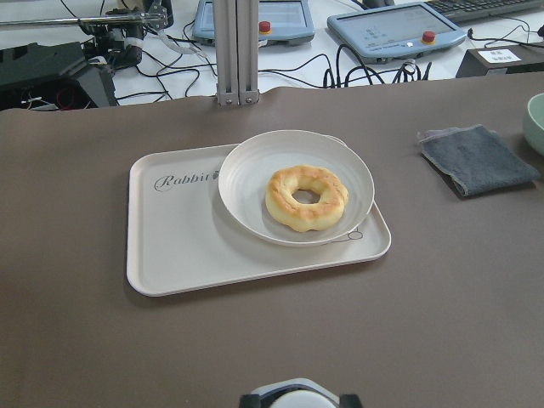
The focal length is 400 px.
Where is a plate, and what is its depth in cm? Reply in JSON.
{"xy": [246, 183], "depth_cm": 52.7}
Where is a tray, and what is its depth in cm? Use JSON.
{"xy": [178, 246], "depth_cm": 46.4}
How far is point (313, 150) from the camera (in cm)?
56.5
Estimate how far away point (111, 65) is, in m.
0.865
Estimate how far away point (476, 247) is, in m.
0.481
